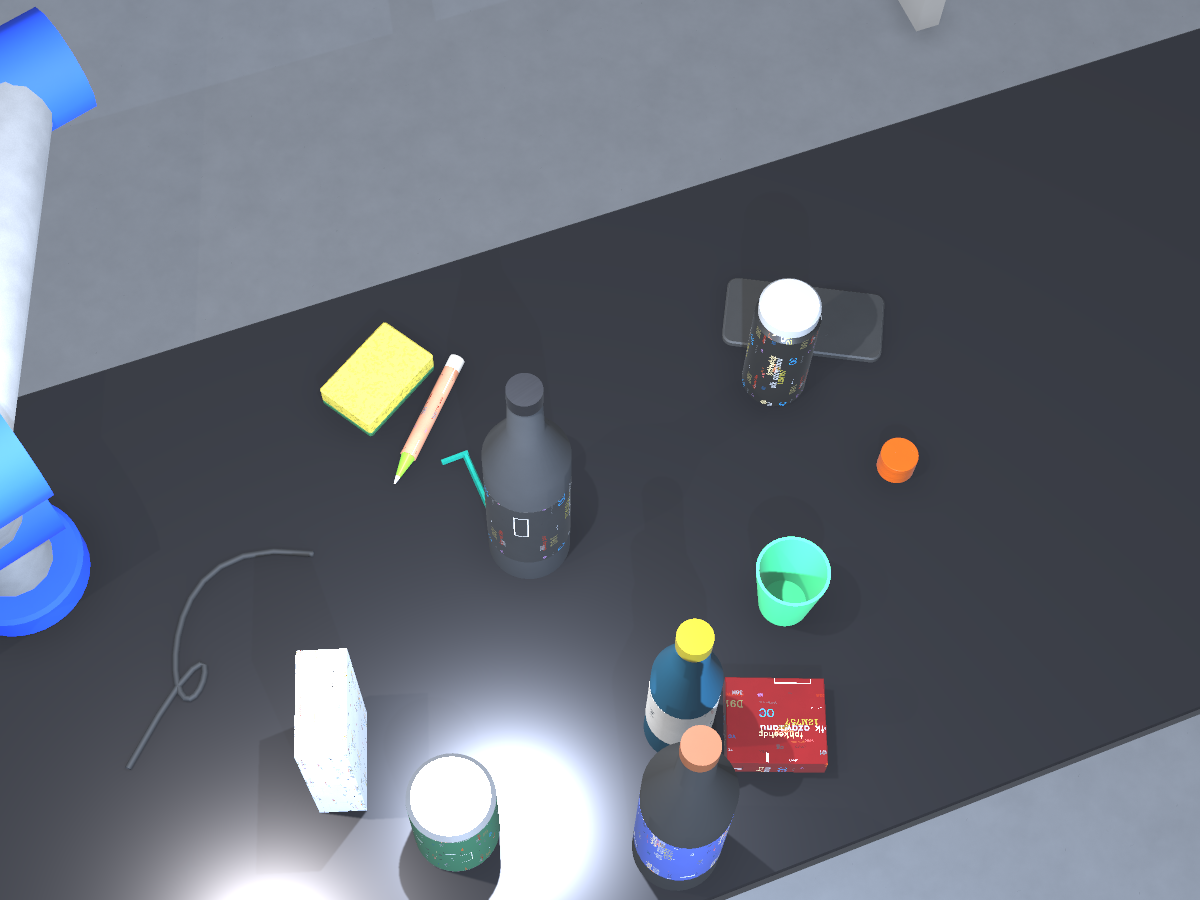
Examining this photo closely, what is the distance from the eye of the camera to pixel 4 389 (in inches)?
51.29

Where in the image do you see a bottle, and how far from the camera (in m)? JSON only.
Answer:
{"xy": [527, 484], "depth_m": 1.470}

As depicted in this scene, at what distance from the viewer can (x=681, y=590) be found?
1.643 meters

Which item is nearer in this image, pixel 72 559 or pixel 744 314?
pixel 72 559

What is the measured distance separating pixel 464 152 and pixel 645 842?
147.1cm

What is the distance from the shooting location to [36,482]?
1264 mm

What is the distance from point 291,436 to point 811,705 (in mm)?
555

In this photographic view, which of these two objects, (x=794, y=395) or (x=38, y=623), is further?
(x=794, y=395)

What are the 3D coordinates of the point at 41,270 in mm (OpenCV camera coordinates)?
(-805, -259, 2561)

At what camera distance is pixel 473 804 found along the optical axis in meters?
1.438

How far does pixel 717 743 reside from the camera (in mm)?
1268

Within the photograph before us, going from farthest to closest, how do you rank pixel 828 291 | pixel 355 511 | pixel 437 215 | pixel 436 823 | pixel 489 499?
pixel 437 215 > pixel 828 291 > pixel 355 511 > pixel 489 499 > pixel 436 823

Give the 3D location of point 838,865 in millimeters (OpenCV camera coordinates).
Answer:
(296, 516, 2207)

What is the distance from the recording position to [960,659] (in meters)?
1.619

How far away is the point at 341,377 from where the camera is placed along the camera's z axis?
1.702 metres

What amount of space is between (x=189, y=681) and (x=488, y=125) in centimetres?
131.7

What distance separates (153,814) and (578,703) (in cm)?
38.2

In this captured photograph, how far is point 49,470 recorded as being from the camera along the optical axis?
5.519ft
